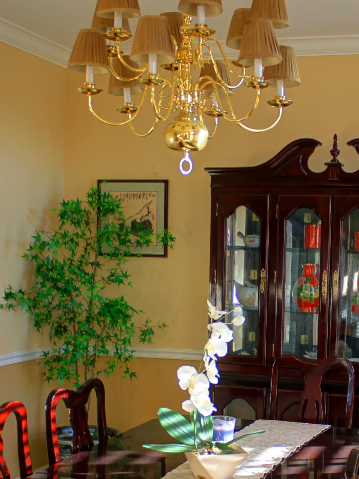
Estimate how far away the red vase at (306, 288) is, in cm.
388.3
